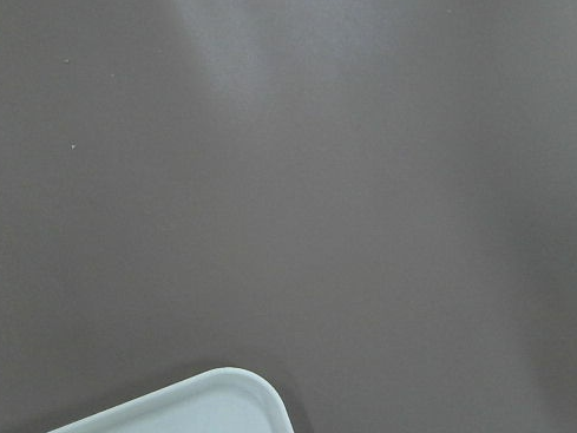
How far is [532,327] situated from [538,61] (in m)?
0.203

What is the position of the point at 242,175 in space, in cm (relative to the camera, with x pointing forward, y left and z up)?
(35.3, 2.9, 2.6)

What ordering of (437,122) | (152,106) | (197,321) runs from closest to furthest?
(197,321)
(152,106)
(437,122)

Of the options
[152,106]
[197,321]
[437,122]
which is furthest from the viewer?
[437,122]

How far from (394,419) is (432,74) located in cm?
23.9

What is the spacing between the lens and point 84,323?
315mm

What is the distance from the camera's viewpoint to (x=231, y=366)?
1.054ft

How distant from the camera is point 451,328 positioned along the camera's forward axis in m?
0.349

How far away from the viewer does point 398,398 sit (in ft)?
1.086

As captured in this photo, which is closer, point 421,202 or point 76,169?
point 76,169

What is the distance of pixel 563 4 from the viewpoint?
436 millimetres

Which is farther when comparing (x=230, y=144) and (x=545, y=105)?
(x=545, y=105)

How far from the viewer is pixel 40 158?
0.335m

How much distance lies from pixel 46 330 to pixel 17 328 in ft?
0.051

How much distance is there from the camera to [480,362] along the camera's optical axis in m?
0.346

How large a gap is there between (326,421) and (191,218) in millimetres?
146

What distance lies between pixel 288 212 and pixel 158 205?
0.264 feet

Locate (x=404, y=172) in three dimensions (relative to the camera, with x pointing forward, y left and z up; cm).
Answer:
(37.3, -7.9, 3.0)

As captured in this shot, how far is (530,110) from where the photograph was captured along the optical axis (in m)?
0.403

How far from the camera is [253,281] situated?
13.24 inches

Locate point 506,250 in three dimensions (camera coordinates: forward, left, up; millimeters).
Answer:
(370, -149, -23)

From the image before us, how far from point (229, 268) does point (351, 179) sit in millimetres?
100
